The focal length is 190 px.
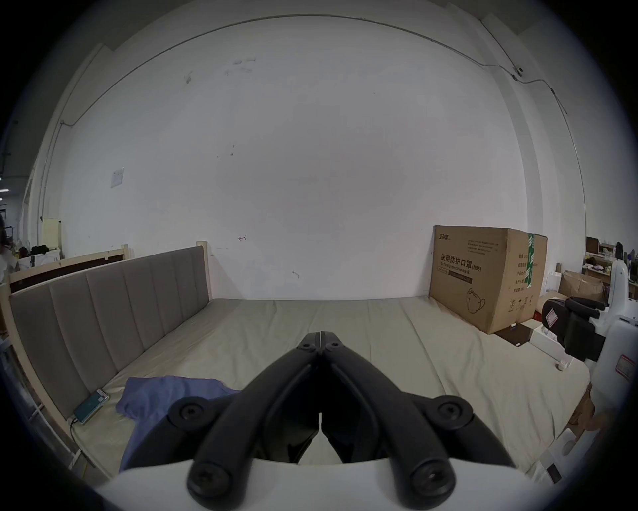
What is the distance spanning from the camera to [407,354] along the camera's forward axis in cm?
58.3

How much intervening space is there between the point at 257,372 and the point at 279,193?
93.7 cm

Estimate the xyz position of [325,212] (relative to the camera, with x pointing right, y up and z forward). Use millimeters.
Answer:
(38, 261, 1101)

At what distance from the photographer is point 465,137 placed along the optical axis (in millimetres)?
1020

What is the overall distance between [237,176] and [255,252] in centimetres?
49.8

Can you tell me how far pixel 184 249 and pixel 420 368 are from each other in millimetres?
1186

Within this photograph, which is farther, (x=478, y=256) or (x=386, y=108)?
(x=386, y=108)

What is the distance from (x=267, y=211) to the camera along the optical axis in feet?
3.560

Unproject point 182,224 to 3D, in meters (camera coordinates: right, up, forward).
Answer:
(-0.934, 0.221, 1.063)

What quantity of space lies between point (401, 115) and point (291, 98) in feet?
2.537

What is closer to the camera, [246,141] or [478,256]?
[478,256]

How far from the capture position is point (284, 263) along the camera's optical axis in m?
1.132

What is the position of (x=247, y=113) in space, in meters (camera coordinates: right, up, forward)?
(-0.485, 0.966, 0.983)

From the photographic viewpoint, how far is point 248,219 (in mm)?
1086

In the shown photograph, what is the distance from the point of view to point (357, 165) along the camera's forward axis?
3.501ft

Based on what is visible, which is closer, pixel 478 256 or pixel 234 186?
pixel 478 256

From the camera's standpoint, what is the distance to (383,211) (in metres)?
1.113

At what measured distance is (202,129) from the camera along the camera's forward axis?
976 millimetres

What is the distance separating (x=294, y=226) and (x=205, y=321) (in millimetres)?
719

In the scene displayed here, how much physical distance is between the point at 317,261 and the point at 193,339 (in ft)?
2.584

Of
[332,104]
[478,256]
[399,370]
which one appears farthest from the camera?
[332,104]

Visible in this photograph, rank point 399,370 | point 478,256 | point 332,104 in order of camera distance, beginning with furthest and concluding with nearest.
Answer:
point 332,104, point 478,256, point 399,370

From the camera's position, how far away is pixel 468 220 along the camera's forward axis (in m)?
1.131
